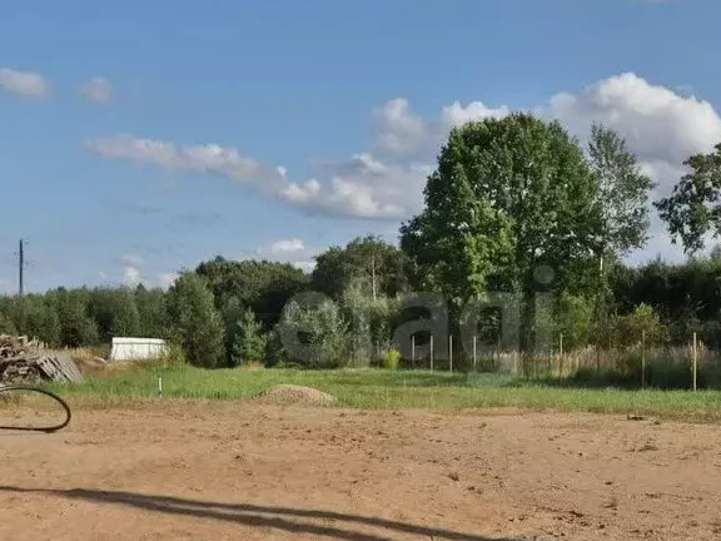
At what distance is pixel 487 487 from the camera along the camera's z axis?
30.3ft

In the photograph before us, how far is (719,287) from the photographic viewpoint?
35.3m

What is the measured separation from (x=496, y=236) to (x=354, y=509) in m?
29.4

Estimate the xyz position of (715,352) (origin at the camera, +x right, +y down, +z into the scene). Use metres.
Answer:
(8.57, 1.97, 22.91)

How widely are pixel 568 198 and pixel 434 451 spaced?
2836 centimetres

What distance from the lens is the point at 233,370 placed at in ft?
120

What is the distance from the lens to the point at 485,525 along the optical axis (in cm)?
749

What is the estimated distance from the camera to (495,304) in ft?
121

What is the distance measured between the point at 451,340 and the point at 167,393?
576 inches

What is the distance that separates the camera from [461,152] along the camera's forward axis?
4042 centimetres

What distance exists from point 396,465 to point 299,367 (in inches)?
1082

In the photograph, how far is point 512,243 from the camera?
37.4 metres

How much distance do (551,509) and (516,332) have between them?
28481mm

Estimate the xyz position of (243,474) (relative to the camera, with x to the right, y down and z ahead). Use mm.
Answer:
(-1186, 2071, 9862)

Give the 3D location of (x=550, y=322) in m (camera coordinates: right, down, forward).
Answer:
(7.03, 1.92, 35.59)

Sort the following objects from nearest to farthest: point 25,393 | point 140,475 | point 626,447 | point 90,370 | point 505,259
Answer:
1. point 140,475
2. point 626,447
3. point 25,393
4. point 90,370
5. point 505,259

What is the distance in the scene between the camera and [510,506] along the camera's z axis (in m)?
8.27

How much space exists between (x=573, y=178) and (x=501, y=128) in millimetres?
3658

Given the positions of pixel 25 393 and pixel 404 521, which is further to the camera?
pixel 25 393

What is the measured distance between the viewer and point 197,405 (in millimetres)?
18370

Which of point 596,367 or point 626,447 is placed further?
point 596,367

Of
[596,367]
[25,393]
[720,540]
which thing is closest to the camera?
[720,540]
